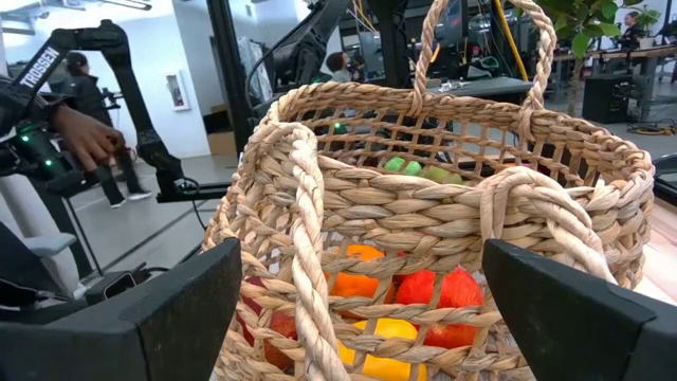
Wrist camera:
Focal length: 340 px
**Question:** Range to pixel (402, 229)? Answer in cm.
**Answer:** 14.4 centimetres

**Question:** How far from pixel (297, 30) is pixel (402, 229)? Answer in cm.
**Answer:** 49.6 centimetres

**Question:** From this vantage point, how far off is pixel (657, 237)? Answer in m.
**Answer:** 0.425 metres

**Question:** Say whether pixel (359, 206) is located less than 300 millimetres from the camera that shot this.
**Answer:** Yes

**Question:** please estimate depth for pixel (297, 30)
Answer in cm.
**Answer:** 54.8 centimetres

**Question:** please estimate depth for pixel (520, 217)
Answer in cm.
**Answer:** 12.9 centimetres

